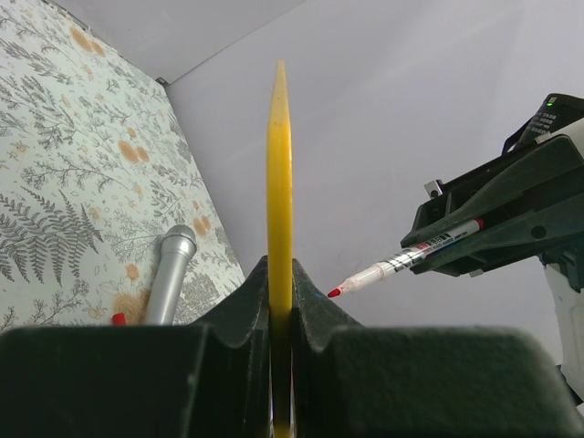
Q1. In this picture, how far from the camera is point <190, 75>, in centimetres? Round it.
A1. It's 85 cm away.

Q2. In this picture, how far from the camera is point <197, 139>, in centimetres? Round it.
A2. It's 84 cm away.

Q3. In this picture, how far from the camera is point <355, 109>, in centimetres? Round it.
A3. It's 76 cm away.

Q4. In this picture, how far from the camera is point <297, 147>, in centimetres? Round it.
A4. It's 79 cm away.

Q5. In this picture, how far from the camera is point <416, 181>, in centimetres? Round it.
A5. It's 72 cm away.

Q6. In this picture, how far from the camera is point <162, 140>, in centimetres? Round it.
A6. It's 68 cm away.

